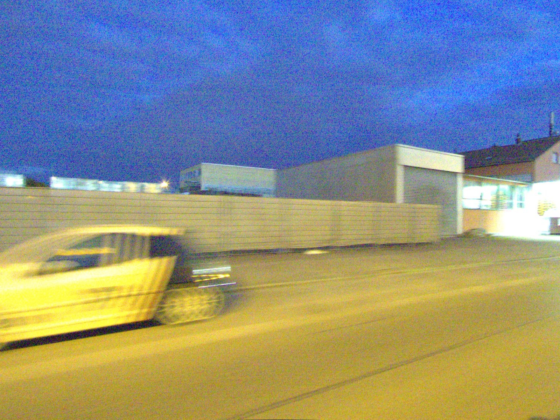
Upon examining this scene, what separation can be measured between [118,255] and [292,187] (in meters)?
27.0

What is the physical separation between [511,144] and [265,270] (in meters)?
49.3

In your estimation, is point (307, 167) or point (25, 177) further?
point (25, 177)

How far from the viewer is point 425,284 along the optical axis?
8106mm

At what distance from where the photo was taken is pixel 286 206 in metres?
13.4

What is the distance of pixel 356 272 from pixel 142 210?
263 inches

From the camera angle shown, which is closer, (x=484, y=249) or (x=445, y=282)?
(x=445, y=282)

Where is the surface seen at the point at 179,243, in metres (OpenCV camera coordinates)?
(-1.45, 0.47, 4.99)

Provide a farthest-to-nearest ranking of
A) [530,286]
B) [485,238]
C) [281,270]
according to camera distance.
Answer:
[485,238], [281,270], [530,286]

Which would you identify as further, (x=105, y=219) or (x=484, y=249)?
(x=484, y=249)

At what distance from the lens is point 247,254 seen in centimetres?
1292

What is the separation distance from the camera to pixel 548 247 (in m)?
18.1

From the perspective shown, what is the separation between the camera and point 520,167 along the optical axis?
40.2 metres

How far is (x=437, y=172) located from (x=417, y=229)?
304 inches

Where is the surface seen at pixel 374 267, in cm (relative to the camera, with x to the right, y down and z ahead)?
(287, 168, 1041)

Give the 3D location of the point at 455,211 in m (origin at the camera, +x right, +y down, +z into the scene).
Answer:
(12.33, 0.09, 24.22)

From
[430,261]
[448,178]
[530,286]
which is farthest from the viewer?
[448,178]

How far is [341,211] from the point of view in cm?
1485

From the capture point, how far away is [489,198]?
91.6 ft

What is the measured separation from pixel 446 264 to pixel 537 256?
22.1 ft

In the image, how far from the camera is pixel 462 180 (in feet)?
80.9

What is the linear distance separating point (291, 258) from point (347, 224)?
153 inches

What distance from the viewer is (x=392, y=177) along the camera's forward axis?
21.3m
